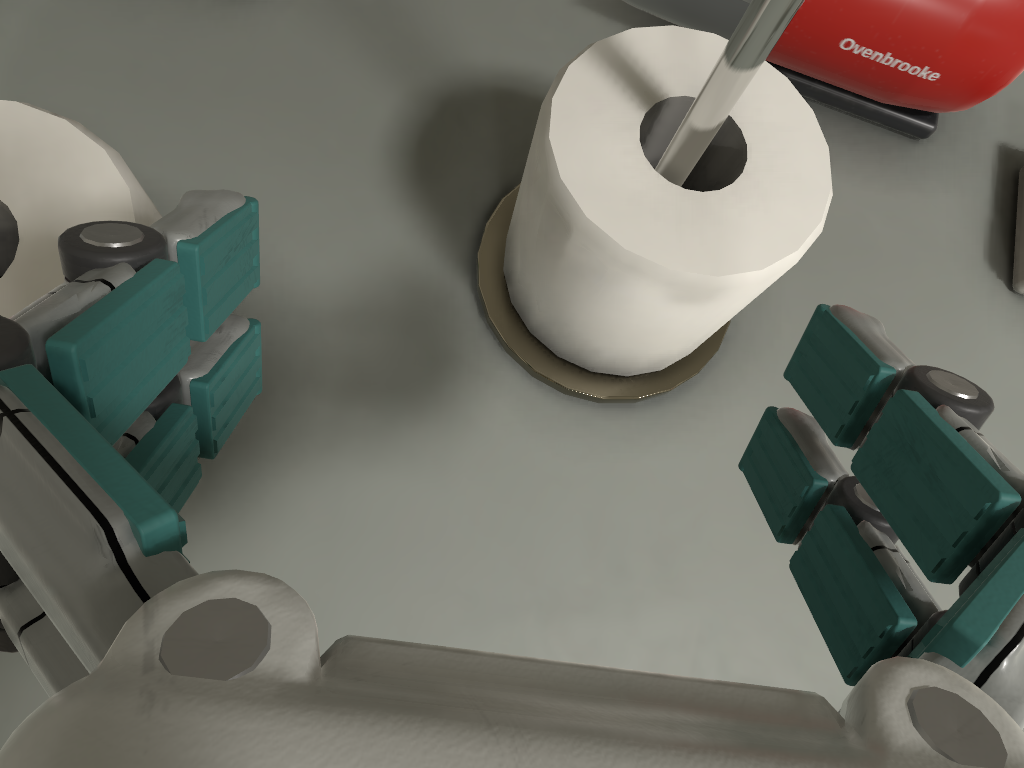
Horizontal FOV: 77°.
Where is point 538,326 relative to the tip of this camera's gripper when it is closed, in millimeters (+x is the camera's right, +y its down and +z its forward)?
(8, -17, 140)

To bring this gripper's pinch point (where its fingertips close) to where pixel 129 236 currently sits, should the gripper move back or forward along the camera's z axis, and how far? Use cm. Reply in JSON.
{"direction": "back", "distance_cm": 4.7}

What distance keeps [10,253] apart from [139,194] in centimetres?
6.7

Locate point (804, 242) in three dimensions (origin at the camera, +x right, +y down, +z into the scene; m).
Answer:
(0.100, -0.048, 0.220)

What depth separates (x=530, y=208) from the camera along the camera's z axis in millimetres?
244

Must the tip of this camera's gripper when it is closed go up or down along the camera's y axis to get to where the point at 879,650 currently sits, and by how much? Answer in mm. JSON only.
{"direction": "down", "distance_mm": 54}

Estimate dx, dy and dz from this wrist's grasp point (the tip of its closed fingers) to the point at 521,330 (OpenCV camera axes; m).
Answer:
(0.001, -0.017, 0.155)

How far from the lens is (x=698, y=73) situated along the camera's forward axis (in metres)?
0.235

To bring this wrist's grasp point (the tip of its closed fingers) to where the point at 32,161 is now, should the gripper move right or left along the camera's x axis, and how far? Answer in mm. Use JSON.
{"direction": "left", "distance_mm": 151}

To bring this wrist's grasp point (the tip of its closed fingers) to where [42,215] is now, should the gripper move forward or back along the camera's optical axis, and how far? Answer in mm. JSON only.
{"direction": "forward", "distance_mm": 44}

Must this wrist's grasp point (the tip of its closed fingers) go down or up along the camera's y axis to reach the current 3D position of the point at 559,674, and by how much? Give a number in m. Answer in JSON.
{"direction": "down", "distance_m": 0.034}

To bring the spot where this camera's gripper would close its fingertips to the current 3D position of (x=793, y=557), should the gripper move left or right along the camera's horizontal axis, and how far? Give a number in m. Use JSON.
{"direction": "right", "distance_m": 0.056}

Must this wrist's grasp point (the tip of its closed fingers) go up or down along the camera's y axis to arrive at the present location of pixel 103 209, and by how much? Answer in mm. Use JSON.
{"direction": "up", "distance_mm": 44}

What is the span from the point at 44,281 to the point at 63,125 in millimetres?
54

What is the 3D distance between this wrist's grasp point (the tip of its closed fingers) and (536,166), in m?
0.104

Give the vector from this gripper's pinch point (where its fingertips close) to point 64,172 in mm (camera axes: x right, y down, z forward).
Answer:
(-141, -56, 49)

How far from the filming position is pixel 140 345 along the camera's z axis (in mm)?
94

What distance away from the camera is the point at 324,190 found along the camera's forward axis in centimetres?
32.0

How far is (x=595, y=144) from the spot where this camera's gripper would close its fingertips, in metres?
0.105

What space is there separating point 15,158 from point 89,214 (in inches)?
1.17
